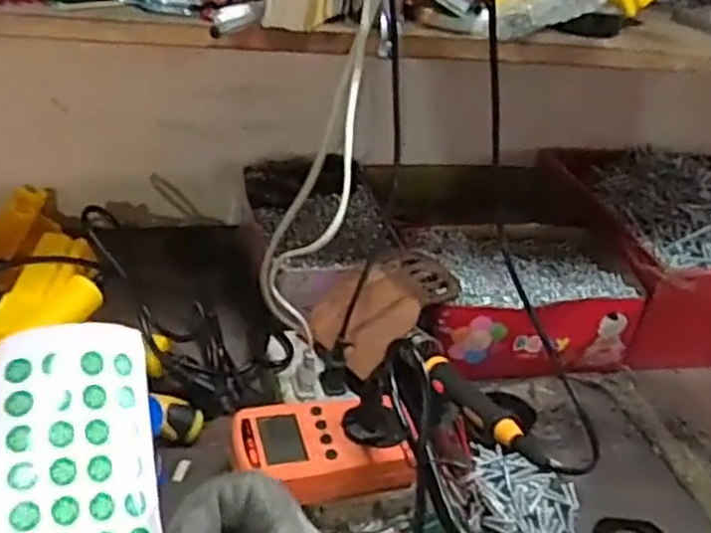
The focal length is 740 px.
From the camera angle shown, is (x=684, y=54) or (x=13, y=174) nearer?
(x=684, y=54)

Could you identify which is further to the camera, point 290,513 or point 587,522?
point 587,522

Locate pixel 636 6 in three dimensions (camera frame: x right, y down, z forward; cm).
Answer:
(22.5, -20.9, 59.9)

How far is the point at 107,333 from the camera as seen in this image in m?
0.286

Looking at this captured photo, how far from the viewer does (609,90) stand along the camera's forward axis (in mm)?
826

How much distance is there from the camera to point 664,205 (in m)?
0.778

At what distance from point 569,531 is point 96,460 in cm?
39.2

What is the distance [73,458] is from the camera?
0.255 m

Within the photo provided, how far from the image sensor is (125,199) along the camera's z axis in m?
0.788

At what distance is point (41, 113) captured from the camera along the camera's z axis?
714mm

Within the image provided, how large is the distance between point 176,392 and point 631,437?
1.250ft

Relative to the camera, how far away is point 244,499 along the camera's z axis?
0.895ft

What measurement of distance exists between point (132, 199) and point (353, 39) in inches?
15.50

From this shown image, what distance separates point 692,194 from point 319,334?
0.443 meters

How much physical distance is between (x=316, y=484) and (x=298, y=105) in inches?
16.63

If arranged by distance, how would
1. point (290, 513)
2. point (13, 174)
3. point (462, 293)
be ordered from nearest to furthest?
point (290, 513) → point (462, 293) → point (13, 174)

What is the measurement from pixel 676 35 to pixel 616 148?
1.000ft

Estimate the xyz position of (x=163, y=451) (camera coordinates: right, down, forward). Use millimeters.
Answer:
(-145, 139, 549)

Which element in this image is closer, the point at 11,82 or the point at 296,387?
the point at 296,387

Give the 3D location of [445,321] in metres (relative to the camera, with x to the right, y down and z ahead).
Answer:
(0.077, 0.047, 0.637)

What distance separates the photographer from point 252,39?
1.580 ft

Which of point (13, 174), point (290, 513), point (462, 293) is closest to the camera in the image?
point (290, 513)

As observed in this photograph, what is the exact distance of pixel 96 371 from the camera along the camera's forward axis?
27.4 centimetres
